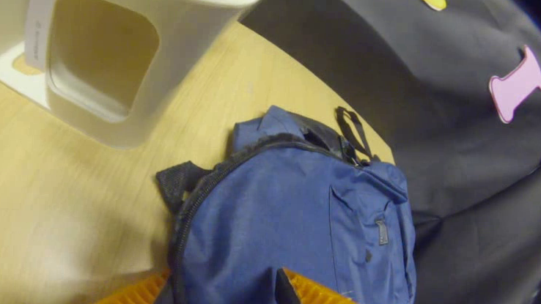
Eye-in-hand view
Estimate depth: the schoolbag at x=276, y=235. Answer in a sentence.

From where the picture was taken, the schoolbag at x=276, y=235 is about 192 mm away.

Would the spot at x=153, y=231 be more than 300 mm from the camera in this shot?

No

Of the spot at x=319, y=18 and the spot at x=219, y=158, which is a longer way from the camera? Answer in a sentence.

As for the spot at x=319, y=18 and the spot at x=219, y=158, the farther away is the spot at x=319, y=18.

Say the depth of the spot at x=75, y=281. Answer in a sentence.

The spot at x=75, y=281 has a depth from the camera of 95 mm.

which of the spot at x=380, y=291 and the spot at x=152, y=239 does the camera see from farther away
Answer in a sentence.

Of the two, the spot at x=380, y=291 and the spot at x=152, y=239, the farther is the spot at x=380, y=291.

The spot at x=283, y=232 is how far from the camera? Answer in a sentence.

The distance between the lens and the spot at x=283, y=232 is 199 mm.

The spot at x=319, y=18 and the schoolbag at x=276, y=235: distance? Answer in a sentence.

The direct distance between the spot at x=319, y=18 and the schoolbag at x=276, y=235 works out to 465 mm.

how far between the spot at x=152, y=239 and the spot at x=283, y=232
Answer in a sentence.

The actual distance between the spot at x=152, y=239 and the spot at x=283, y=232 is close to 110 mm.

